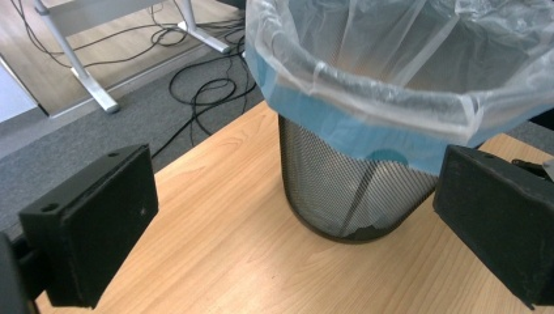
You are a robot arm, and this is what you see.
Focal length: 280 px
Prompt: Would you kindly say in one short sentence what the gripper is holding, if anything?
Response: The gripper isn't holding anything.

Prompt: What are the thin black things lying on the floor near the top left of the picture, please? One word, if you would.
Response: Cables

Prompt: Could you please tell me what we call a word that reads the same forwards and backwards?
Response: A palindrome

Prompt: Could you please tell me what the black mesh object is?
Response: A wastebasket

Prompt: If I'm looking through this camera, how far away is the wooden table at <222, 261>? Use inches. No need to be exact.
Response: 15 inches

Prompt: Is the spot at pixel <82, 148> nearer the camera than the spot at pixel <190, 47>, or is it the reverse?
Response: the spot at pixel <82, 148>

